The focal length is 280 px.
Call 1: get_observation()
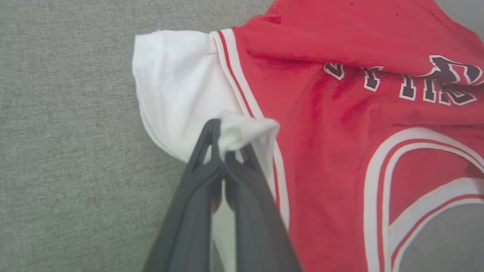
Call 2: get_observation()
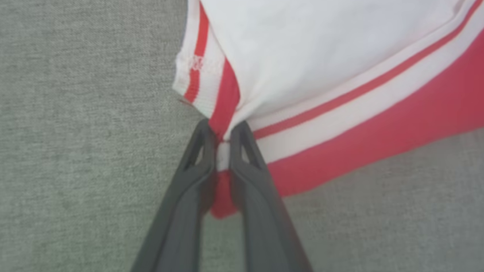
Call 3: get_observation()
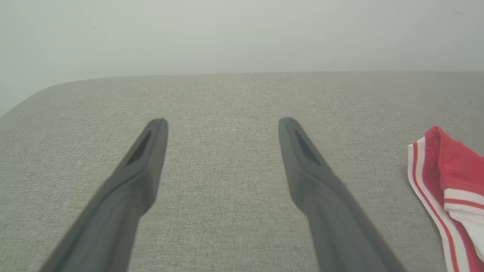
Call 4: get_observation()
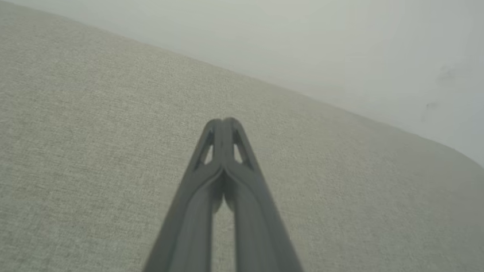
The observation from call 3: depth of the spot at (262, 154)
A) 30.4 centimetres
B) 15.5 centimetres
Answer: A
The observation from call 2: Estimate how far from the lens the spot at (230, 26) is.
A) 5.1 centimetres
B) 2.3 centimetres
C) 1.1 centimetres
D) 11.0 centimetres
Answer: D
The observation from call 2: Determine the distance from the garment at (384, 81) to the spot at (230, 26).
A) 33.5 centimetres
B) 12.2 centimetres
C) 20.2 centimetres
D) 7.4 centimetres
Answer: D
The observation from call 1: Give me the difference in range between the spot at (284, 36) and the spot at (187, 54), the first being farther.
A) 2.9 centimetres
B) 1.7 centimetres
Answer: A
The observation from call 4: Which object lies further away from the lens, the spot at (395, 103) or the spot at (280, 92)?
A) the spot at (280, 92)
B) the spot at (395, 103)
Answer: B
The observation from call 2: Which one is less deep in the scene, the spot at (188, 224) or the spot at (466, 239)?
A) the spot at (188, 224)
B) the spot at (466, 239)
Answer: A
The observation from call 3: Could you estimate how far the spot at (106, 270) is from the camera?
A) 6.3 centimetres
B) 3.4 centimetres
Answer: A
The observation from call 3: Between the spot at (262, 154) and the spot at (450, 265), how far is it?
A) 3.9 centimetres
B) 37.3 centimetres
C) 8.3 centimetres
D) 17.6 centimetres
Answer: D
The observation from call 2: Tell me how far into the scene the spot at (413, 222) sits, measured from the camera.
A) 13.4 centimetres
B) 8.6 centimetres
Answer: A
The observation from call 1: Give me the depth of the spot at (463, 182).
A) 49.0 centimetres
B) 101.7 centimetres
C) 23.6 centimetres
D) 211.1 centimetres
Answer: C
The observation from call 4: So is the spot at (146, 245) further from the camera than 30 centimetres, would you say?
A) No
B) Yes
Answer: A
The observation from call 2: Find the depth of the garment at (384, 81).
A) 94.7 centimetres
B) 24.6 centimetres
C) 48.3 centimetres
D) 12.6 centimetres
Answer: D
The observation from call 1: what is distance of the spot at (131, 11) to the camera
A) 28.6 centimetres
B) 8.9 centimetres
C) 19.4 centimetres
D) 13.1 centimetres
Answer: C
